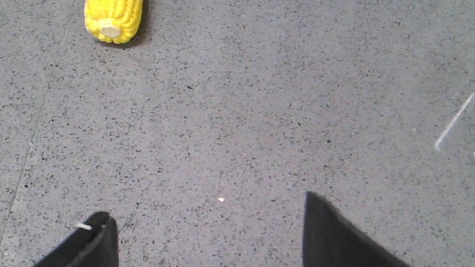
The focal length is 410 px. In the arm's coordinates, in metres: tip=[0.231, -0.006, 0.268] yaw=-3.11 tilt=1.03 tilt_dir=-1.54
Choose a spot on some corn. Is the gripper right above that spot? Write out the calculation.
Corn: pixel (113, 3)
Where the gripper would land: below the image
Offset right in the image ≈ -0.086 m
Offset up in the image ≈ 0.268 m
Image right, in the arm's axes = (cos(yaw), sin(yaw)) = (cos(-3.11), sin(-3.11)) = (-1.000, -0.032)
Image up, in the arm's axes = (-sin(yaw), cos(yaw)) = (0.032, -1.000)
Move = offset right × image right + offset up × image up = -0.086 × (-1.000, -0.032) + 0.268 × (0.032, -1.000) = (0.095, -0.265) m
Target = tip + move = (0.231, -0.006) + (0.095, -0.265) = (0.326, -0.271) m
Length of the move = √(0.095² + (-0.265)²) = 0.282 m
Lined up (within 0.02 m)? 0.282 ≥ 0.02, so no
